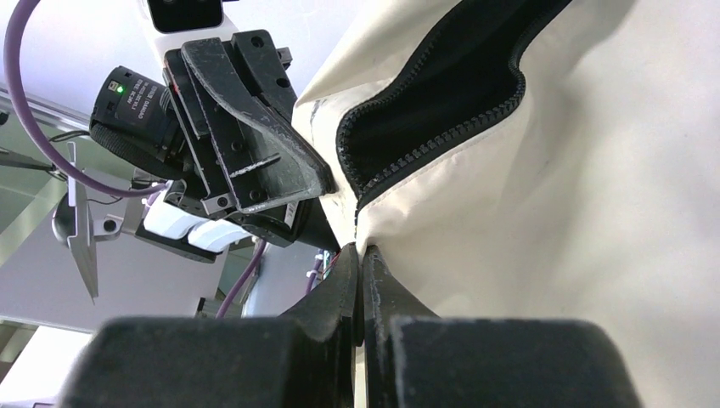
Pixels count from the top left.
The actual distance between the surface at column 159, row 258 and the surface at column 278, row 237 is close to 215.8 centimeters.
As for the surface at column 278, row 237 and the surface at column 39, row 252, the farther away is the surface at column 39, row 252.
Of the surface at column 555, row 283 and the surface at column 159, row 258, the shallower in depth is the surface at column 555, row 283.
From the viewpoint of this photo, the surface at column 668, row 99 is 16.3 centimeters away.
